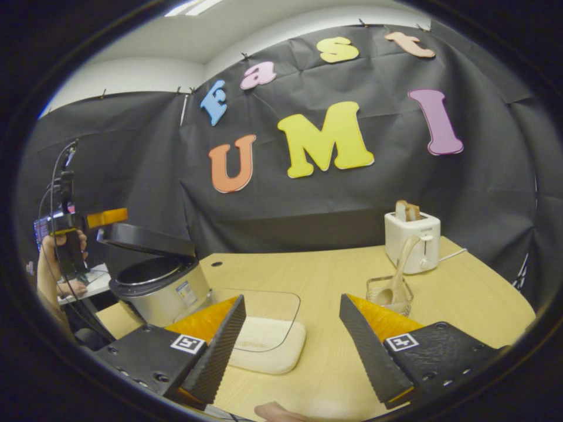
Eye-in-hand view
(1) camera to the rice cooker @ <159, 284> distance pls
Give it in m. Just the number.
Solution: 0.307
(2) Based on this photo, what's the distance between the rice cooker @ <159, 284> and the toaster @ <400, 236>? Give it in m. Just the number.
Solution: 0.597
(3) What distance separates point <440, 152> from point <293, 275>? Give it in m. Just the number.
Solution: 0.740
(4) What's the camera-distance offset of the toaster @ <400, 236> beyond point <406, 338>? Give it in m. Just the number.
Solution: 0.393
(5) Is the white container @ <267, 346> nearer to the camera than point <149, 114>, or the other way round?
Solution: white container @ <267, 346>
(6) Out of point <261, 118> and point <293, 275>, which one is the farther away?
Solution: point <261, 118>
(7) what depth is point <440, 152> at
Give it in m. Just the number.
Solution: 0.497
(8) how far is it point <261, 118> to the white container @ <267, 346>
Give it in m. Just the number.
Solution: 0.954
